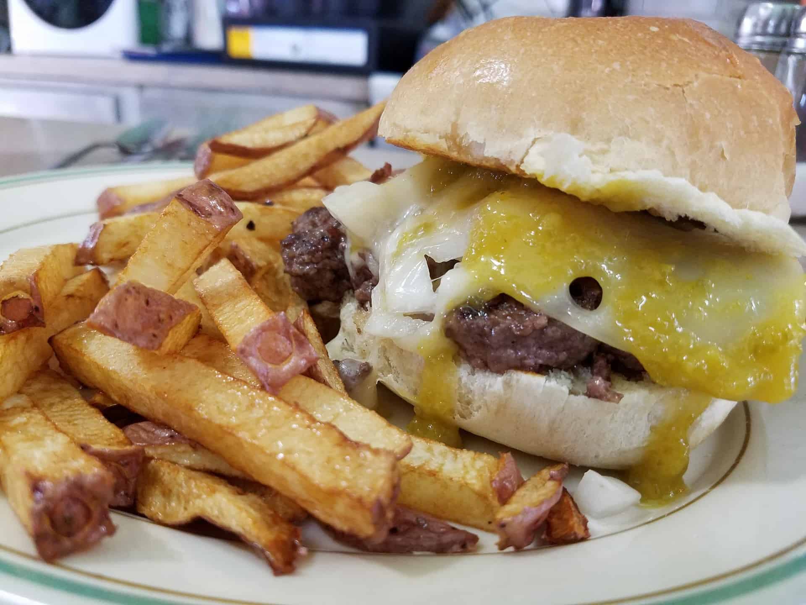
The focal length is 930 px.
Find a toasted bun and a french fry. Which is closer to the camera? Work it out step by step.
Toasted bun: pixel (532, 406), depth: about 23.3 cm
French fry: pixel (242, 428), depth: about 19.7 cm
Depths: 19.7 < 23.3
Closer: french fry
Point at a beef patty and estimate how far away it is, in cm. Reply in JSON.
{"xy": [538, 341], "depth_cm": 23.1}
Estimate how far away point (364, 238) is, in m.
0.265
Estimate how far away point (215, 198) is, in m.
0.235
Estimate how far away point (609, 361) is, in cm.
23.5
